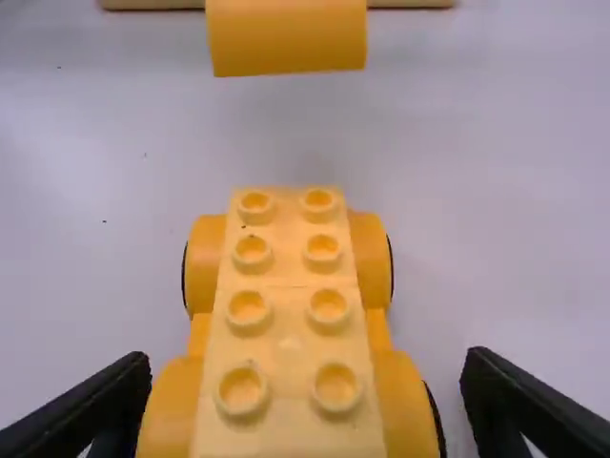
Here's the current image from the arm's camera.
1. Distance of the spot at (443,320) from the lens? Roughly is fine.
0.12 m.
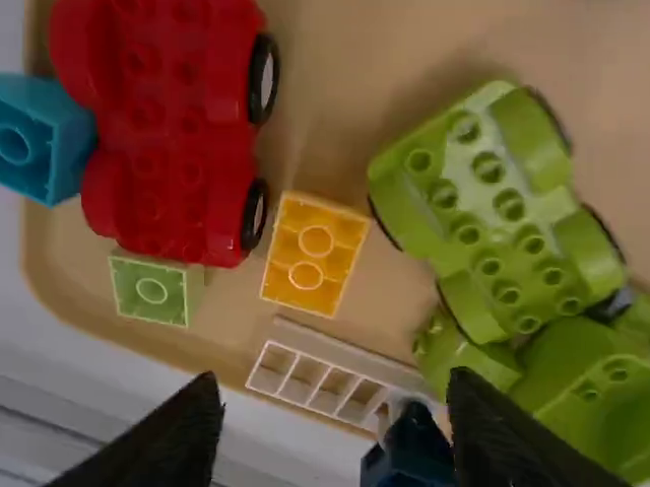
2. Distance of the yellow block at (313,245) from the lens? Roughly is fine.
0.14 m.
